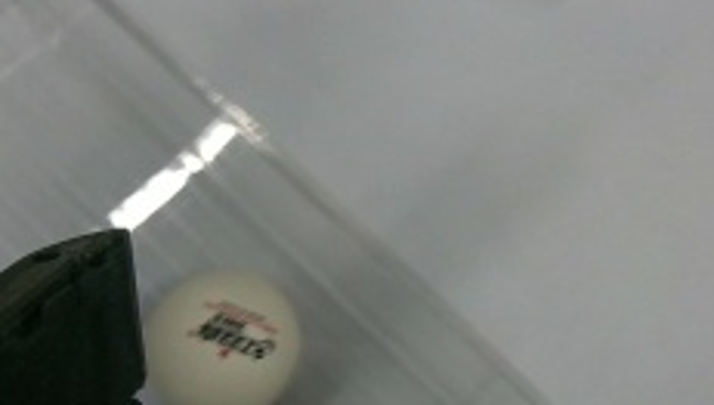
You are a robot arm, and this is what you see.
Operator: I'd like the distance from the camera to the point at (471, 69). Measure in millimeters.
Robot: Approx. 232mm.
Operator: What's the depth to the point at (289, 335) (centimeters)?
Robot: Approx. 17.3cm.
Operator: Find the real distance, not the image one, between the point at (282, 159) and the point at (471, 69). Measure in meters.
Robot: Approx. 0.072m.
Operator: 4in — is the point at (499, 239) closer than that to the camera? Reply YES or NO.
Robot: NO.
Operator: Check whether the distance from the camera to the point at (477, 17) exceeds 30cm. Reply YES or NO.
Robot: NO.
